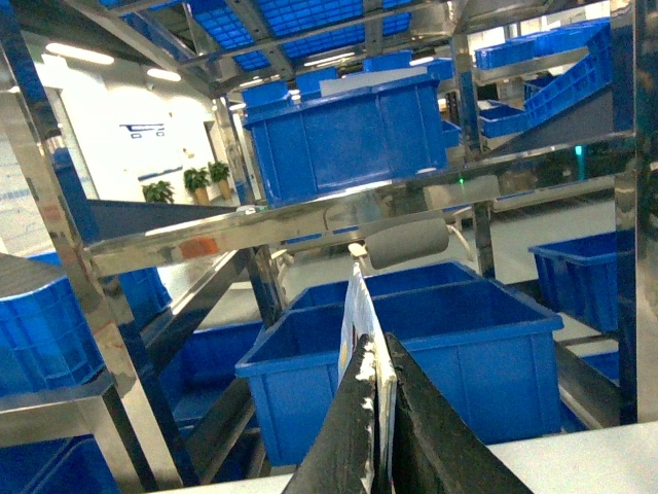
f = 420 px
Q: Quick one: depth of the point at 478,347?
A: Somewhere near 58.2 cm.
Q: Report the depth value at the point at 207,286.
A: Around 92.6 cm.
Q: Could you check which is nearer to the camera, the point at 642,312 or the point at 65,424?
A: The point at 642,312 is in front.
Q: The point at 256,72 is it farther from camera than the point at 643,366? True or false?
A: true
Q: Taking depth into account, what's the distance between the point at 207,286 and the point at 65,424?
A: I get 40.2 cm.
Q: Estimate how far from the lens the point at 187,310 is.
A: 82.3 cm or so.
